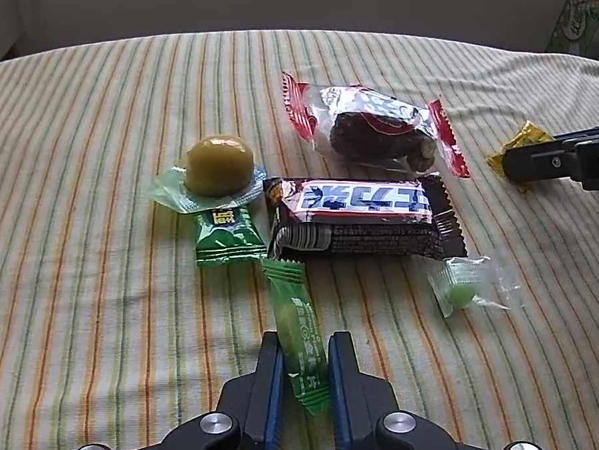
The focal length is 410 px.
Relative to the photo, should the small round sweet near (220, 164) be pushed down or up so it arrives at the striped cloth near (57, 320)? -> Down
Is the small round sweet less than 5.7 cm wide? Answer yes or no. -> Yes
In the photo, compared with the striped cloth near (57, 320), is the yellow wrapper down or up? -> Up
To get the small round sweet over to the striped cloth near (57, 320), would it have to go right or left in the image? -> Left
Seen from the wrist camera, is moving the small round sweet toward the yellow wrapper a move to the right or to the left? -> Right
